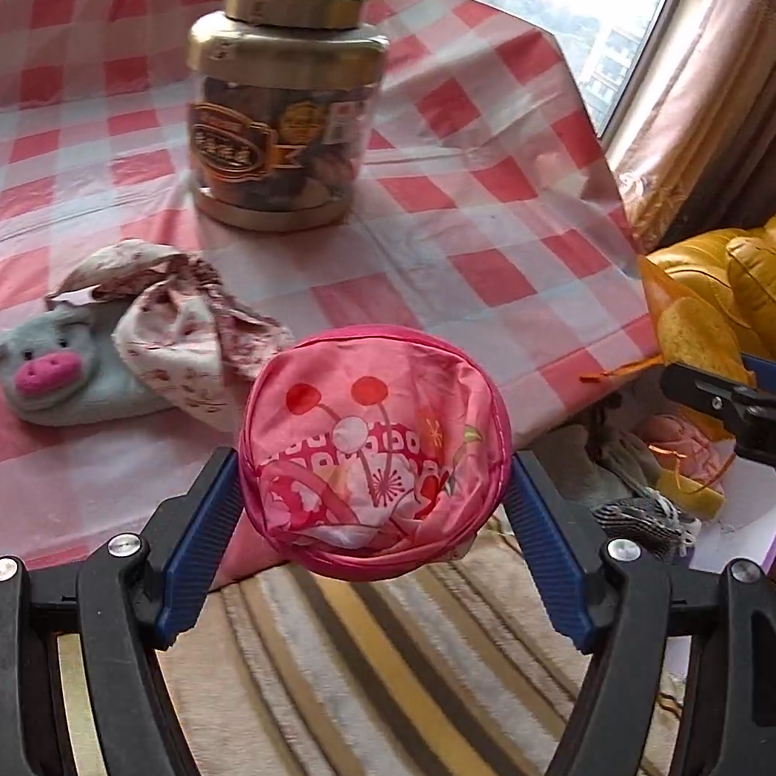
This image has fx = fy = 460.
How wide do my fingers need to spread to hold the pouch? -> 0.067 meters
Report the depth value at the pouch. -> 0.101 meters
